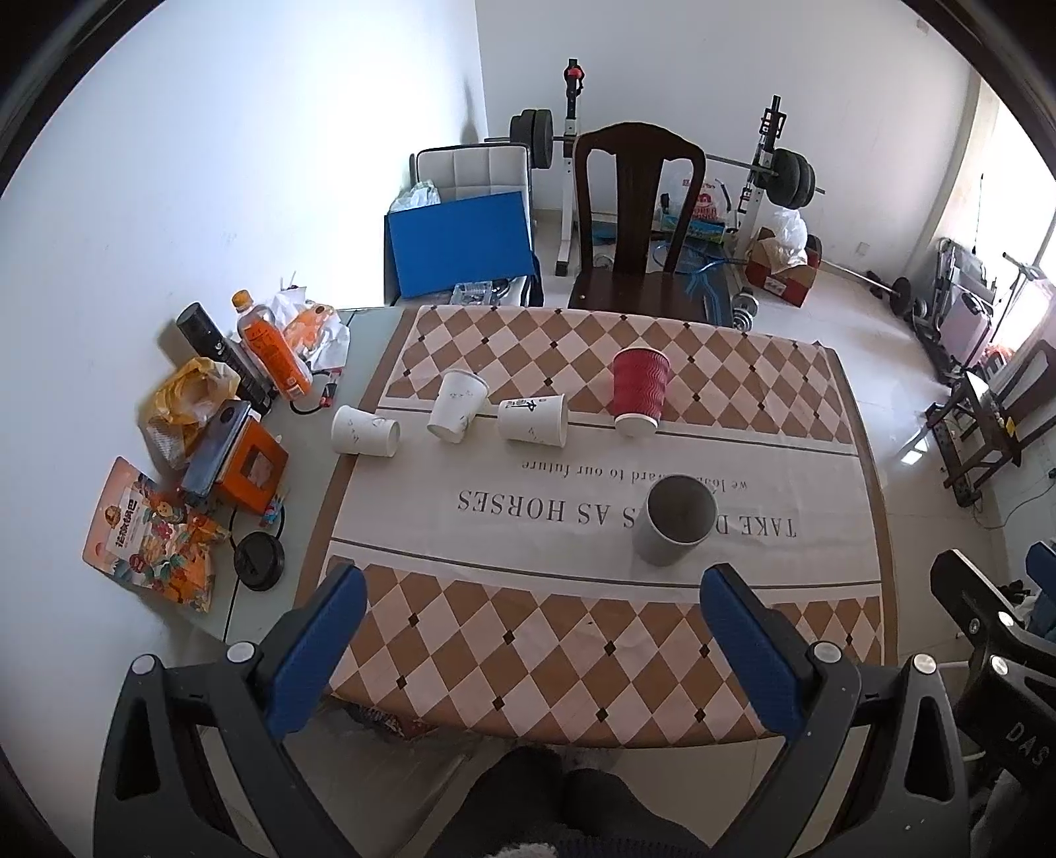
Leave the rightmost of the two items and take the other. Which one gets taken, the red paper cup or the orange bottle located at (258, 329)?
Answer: The orange bottle.
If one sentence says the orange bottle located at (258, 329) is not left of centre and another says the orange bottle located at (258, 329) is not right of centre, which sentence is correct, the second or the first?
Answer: The second.
